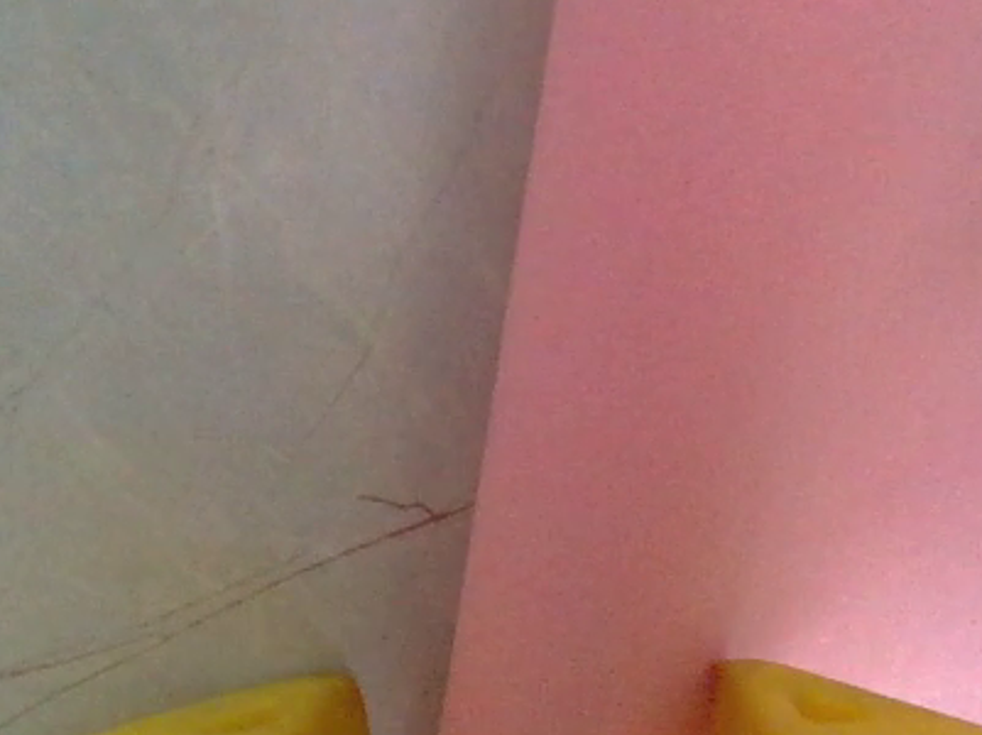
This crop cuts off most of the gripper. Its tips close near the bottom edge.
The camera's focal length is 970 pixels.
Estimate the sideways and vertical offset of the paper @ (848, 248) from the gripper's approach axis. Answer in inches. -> 1.2 in right, then 1.6 in up
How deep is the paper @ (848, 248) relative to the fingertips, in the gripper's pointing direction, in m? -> About 0.016 m
